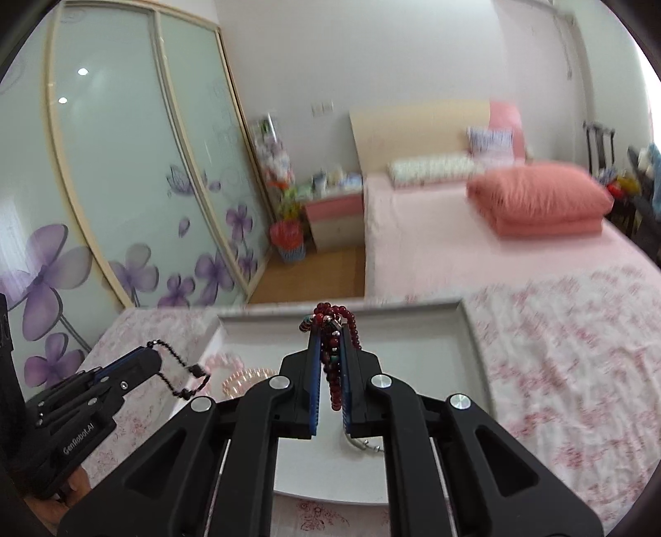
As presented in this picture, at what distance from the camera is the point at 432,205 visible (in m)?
1.306

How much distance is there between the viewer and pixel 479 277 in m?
0.774

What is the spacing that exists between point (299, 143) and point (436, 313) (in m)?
2.077

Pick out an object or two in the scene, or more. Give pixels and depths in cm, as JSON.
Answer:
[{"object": "sliding wardrobe doors", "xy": [124, 165], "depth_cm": 83.3}]

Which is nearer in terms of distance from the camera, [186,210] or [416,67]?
[186,210]

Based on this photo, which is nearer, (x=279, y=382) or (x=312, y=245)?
(x=279, y=382)

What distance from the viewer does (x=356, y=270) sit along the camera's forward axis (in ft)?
5.804

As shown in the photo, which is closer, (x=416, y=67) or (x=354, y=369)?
(x=354, y=369)

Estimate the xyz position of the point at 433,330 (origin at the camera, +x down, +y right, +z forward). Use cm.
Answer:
(7.2, 12.0, 27.4)

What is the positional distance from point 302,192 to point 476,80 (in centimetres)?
182.7

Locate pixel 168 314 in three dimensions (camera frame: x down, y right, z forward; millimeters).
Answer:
(95, -336, 448)

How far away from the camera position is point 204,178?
55.59 inches

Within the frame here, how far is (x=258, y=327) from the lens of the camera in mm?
335

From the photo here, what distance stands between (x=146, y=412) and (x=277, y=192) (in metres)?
2.054

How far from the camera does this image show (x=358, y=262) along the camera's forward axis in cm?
184.1

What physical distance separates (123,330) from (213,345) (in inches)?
13.03

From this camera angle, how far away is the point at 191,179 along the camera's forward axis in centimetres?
132.1

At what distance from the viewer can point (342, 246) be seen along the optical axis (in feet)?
6.751
